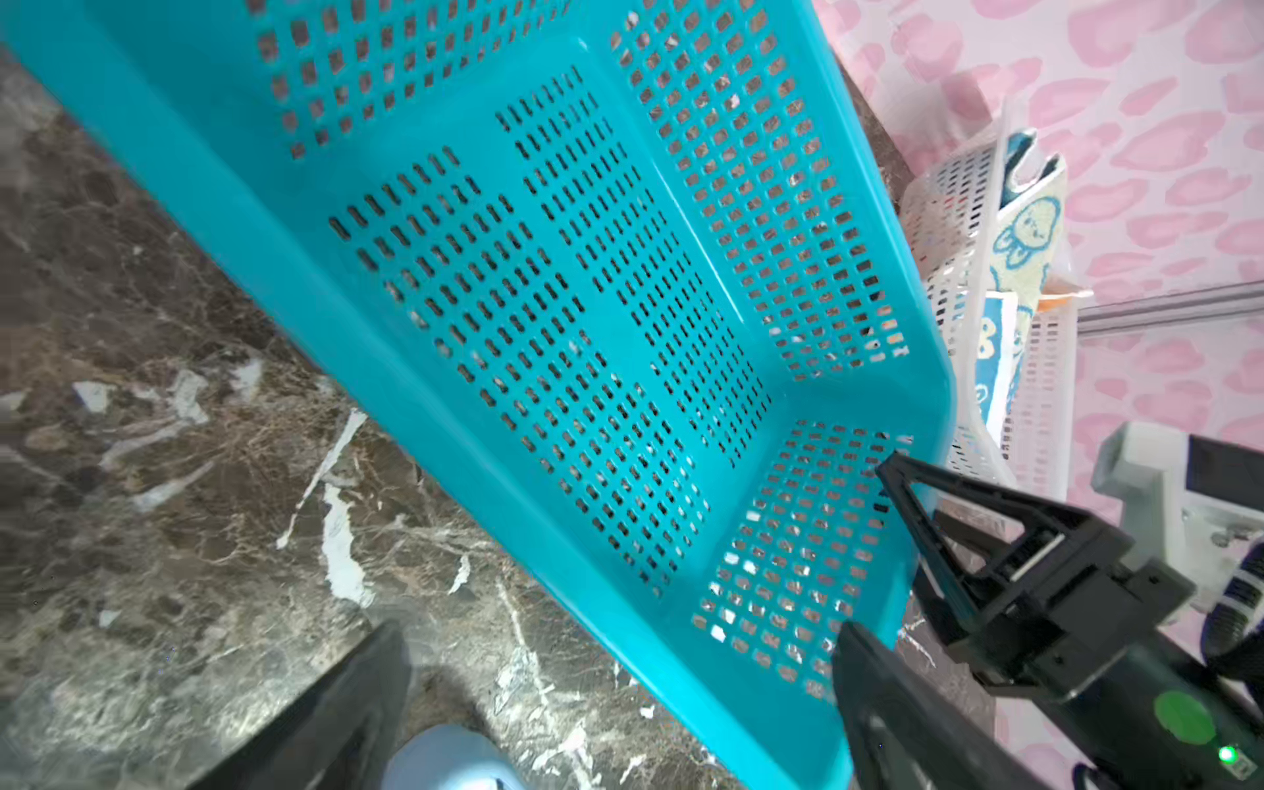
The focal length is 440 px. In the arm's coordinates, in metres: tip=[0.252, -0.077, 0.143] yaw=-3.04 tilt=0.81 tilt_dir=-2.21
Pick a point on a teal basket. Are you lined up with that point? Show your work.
Teal basket: pixel (550, 212)
Going straight down, the gripper lands at: (437, 540)
Offset right in the image ≈ 0.051 m
Offset up in the image ≈ 0.159 m
Image right, in the arm's axes = (cos(yaw), sin(yaw)) = (cos(-3.04), sin(-3.04)) = (-0.995, -0.101)
Image up, in the arm's axes = (-sin(yaw), cos(yaw)) = (0.101, -0.995)
Move = offset right × image right + offset up × image up = 0.051 × (-0.995, -0.101) + 0.159 × (0.101, -0.995) = (-0.035, -0.163) m
Goal = tip + move = (0.252, -0.077) + (-0.035, -0.163) = (0.217, -0.240) m
Length of the move = √((-0.035)² + (-0.163)²) = 0.167 m
Lined up (within 0.02 m)? 0.167 ≥ 0.02, so no
